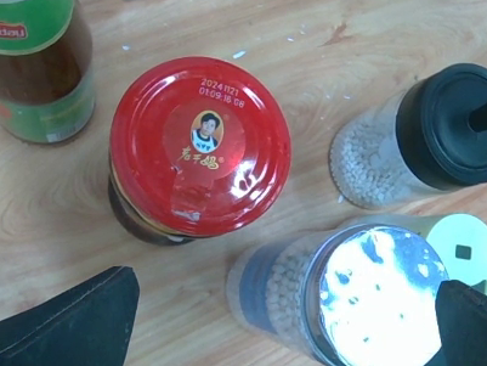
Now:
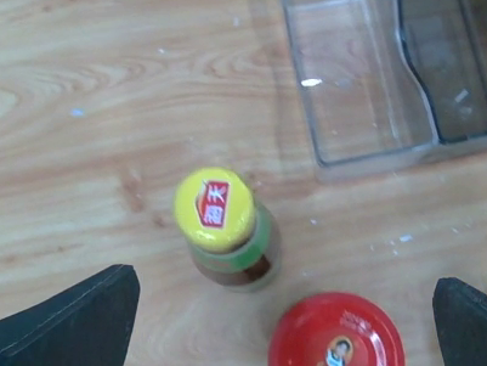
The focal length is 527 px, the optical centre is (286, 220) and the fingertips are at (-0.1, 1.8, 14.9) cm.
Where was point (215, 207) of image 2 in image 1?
out of view
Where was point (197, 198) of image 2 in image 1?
out of view
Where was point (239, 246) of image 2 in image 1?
out of view
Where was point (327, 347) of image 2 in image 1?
[191, 126]
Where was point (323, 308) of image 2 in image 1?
[173, 78]
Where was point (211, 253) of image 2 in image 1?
out of view
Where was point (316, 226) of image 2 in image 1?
[130, 54]
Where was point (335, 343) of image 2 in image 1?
[201, 120]
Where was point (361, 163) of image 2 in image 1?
out of view
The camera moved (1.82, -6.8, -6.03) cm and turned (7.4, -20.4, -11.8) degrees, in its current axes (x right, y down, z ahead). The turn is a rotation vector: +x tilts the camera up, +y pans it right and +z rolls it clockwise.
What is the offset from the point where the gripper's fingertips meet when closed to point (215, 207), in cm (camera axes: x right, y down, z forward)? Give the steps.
Match in image 1: out of view, so can't triangulate
Estimated depth: about 20.6 cm
Right of the camera = (x - centre x) * depth / focal length = (215 - 286) * 20.6 / 527 = -2.8 cm
Down from the camera = (y - centre y) * depth / focal length = (207 - 220) * 20.6 / 527 = -0.5 cm
From the fingertips = (right, down, depth) - fingertips = (-2.8, -0.5, 20.6) - (-0.1, 1.8, 14.9) = (-2.7, -2.3, 5.7) cm
Between the fingers? no
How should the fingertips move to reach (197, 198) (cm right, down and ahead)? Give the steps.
Match in image 1: out of view, so can't triangulate
Estimated depth: about 20.6 cm
Right of the camera = (x - centre x) * depth / focal length = (197 - 286) * 20.6 / 527 = -3.5 cm
Down from the camera = (y - centre y) * depth / focal length = (198 - 220) * 20.6 / 527 = -0.9 cm
From the fingertips = (right, down, depth) - fingertips = (-3.5, -0.9, 20.6) - (-0.1, 1.8, 14.9) = (-3.4, -2.7, 5.7) cm
Between the fingers? no
